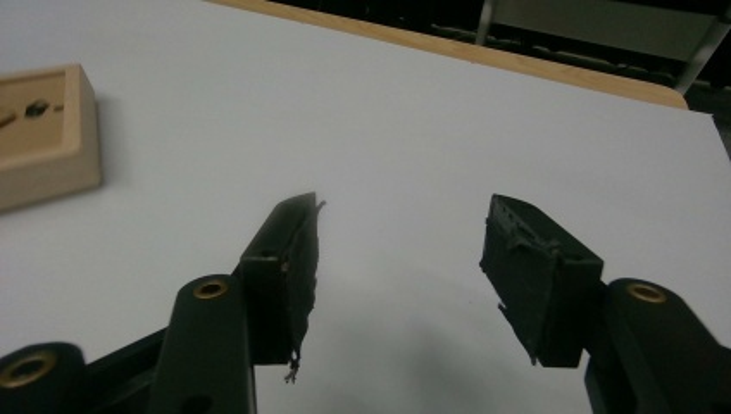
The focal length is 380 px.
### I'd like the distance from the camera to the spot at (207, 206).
21.7cm

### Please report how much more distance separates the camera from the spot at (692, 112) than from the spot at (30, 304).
14.6cm

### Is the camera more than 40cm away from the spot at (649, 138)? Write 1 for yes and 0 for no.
0

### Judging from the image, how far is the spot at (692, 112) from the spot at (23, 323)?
47.2cm

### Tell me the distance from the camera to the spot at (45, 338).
15.9cm

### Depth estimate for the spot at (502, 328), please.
16.9cm

